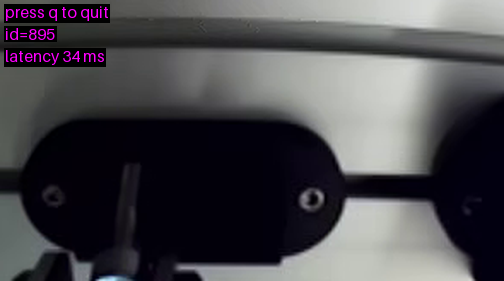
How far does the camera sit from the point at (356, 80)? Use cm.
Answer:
20.3
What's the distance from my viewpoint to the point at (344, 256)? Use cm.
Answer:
22.8
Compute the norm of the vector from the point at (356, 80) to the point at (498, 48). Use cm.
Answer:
5.1
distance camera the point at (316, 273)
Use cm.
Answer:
23.0
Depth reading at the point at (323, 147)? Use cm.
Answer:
20.5
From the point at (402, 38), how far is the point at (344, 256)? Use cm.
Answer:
7.9
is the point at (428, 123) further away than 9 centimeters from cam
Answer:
Yes.
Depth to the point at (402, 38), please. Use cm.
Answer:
20.5
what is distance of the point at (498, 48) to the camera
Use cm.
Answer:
20.7
